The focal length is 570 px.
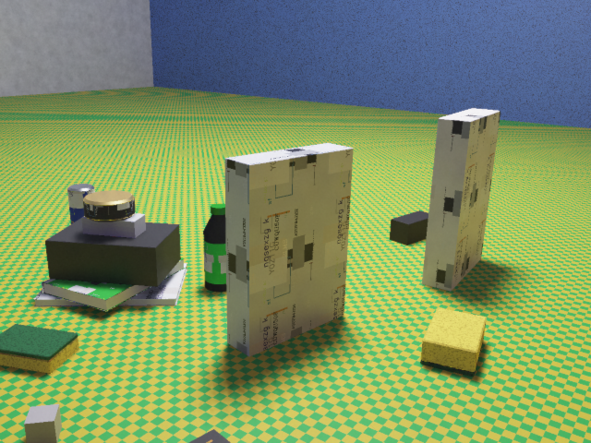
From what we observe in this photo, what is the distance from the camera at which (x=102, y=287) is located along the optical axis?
3.119ft

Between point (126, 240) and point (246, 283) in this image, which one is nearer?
point (246, 283)

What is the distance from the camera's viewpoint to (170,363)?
798 mm

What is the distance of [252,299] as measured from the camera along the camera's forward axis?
2.604ft

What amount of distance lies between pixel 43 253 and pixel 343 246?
0.660 meters

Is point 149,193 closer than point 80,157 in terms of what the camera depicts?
Yes

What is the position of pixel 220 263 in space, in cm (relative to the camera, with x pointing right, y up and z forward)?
(-13.3, -7.4, 100.8)

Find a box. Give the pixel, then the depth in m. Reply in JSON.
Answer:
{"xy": [459, 195], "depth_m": 0.996}

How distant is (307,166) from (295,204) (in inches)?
2.22

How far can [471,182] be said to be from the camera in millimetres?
1030

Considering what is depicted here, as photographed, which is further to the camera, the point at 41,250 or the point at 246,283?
the point at 41,250

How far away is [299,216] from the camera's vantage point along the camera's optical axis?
81.9 centimetres

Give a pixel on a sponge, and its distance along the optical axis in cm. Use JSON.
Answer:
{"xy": [453, 341], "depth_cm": 79.4}

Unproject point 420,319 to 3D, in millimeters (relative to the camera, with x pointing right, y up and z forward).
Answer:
(206, -162, 941)

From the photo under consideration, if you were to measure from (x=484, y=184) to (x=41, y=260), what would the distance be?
2.924 feet

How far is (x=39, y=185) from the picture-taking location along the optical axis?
1711mm

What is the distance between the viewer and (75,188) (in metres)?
1.164

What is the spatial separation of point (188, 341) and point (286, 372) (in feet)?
0.551

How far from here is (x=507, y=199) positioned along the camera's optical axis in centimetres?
167.9
